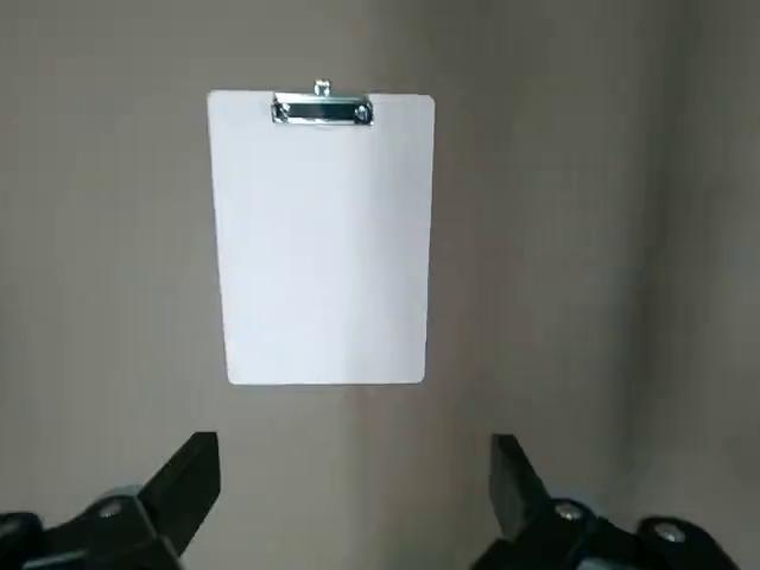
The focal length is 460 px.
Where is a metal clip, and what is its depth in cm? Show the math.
Pixel: (321, 107)
Endpoints: (272, 101), (371, 103)
Size in pixels = √((371 - 272)² + (103 - 101)²) = 99 px
Actual size ≈ 9.6 cm
Distance = focal length · actual size / size in pixels = 460 · 9.6 / 99 = 44.6 cm
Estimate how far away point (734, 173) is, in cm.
49.1
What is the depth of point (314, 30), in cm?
43.5
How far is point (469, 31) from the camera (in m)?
0.443
